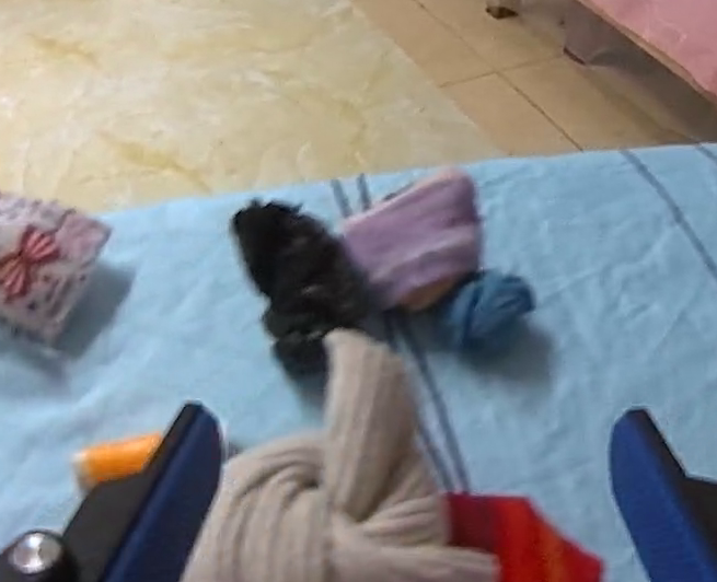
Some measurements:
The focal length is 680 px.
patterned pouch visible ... yes
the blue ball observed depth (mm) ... 250
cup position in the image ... not in frame
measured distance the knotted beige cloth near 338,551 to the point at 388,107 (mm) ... 1515
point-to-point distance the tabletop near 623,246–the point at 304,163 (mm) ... 1189
